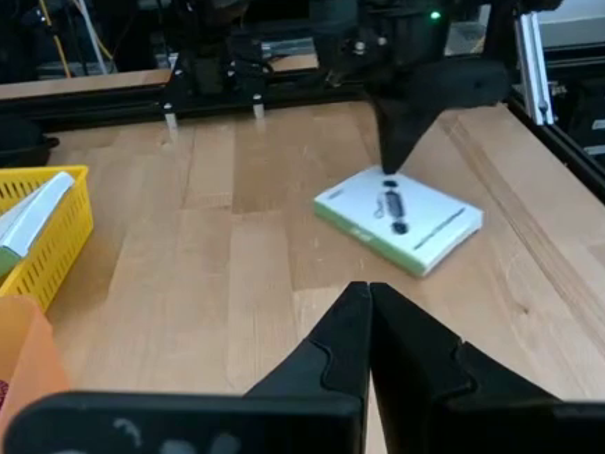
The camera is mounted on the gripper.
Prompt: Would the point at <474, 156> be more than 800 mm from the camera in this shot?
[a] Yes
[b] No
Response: b

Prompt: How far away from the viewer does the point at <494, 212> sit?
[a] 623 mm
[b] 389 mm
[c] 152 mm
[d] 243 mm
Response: b

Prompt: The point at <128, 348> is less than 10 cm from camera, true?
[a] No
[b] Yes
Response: a

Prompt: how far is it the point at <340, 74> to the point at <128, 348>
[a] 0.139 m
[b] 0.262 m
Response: b

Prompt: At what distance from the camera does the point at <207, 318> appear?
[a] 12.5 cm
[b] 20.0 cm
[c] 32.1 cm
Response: c

